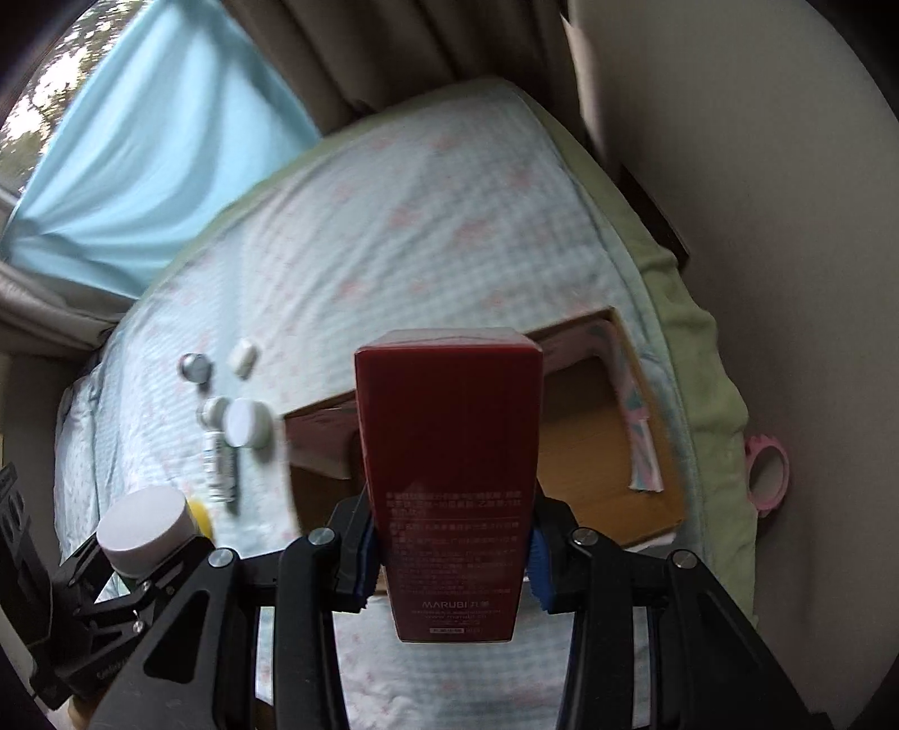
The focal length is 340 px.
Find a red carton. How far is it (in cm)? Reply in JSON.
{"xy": [450, 478], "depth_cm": 7.9}
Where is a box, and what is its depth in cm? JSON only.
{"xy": [596, 450], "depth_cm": 29.6}
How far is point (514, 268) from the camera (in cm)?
36.3
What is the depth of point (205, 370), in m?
0.494
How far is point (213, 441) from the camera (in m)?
0.419
